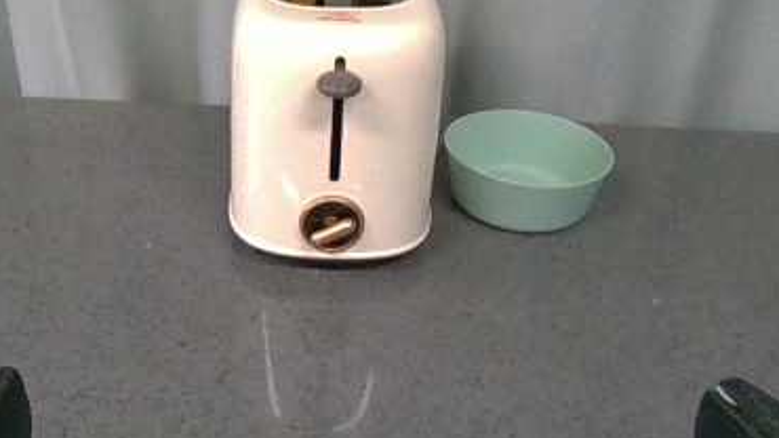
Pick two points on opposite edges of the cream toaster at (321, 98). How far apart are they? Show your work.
Physical size ~ 12.3 cm
Edge pixels: (233, 96), (439, 101)
Size in pixels = sqrt((439 - 233)**2 + (101 - 96)**2) = 206 px
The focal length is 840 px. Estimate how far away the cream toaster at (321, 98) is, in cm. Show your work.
Distance = focal length * physical size / size in pixels = 840 * 12.3 / 206 = 50.2 cm
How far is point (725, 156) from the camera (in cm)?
71.3
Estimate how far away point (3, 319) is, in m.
0.51
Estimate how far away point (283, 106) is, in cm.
49.0
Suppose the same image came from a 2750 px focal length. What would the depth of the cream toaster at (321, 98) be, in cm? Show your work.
Distance = focal length * physical size / size in pixels = 2750 * 12.3 / 206 = 164.2 cm
